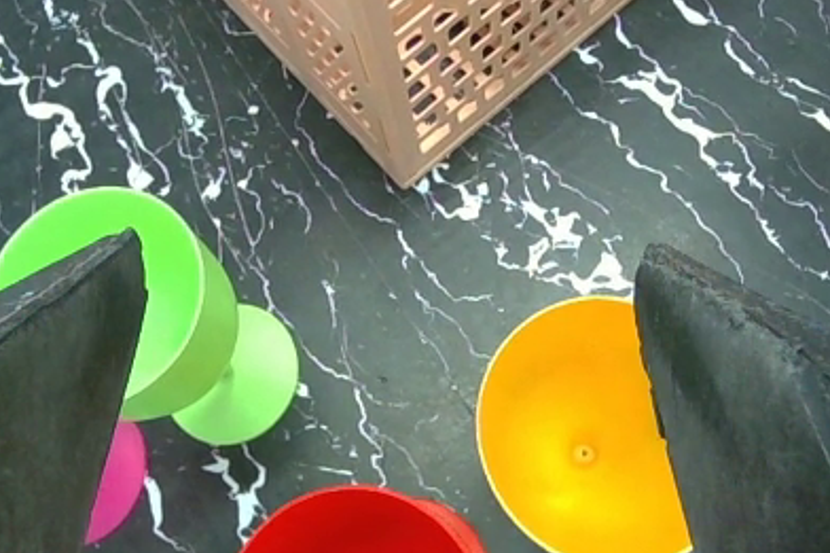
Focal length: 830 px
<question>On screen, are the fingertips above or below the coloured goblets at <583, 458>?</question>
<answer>above</answer>
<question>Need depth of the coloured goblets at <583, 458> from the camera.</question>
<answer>roughly 36 centimeters</answer>
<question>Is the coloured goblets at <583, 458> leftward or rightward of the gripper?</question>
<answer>right</answer>
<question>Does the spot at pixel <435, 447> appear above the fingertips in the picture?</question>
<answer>no</answer>
